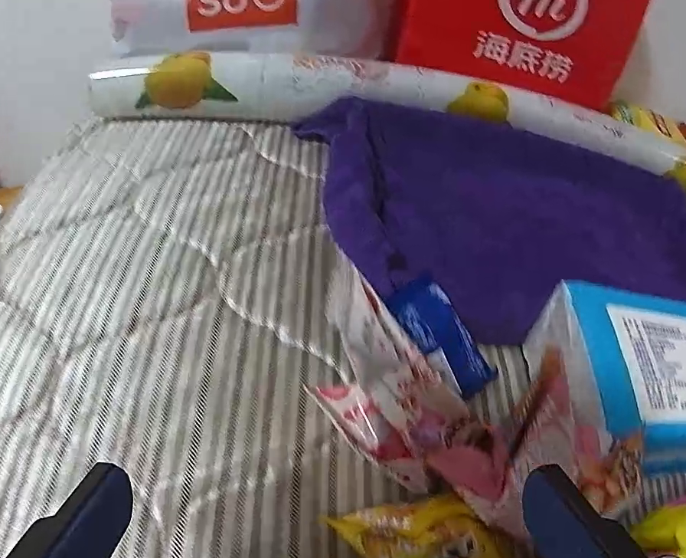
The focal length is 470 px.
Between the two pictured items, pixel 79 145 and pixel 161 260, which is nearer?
pixel 161 260

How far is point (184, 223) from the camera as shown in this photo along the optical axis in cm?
29.1

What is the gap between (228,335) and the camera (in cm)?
23.7

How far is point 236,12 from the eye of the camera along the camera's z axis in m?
0.330

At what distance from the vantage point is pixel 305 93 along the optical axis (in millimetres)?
356

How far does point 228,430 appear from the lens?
0.201 meters

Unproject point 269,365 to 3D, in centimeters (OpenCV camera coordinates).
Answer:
(-3.6, 4.2, 22.9)

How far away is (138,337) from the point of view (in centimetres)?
22.8

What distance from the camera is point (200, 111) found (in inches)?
14.40

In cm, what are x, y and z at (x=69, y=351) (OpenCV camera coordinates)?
(-14.3, 3.5, 21.5)

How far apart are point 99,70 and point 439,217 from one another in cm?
30.2

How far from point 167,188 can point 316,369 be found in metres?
0.176

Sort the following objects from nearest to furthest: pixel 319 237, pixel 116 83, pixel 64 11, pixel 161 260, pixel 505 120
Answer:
pixel 161 260 < pixel 319 237 < pixel 116 83 < pixel 505 120 < pixel 64 11

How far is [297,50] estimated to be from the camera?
0.357 meters

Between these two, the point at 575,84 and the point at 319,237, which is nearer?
the point at 319,237

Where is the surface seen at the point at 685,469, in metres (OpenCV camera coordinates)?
(0.198, 0.101, 0.200)

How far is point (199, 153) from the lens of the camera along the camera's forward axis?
0.349m

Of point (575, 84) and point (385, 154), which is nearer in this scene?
point (385, 154)

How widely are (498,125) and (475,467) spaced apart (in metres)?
0.311

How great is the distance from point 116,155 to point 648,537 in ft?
1.376

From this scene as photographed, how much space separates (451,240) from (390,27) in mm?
261

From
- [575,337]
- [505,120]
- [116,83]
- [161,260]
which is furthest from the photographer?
[505,120]

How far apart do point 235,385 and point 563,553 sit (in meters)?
0.171
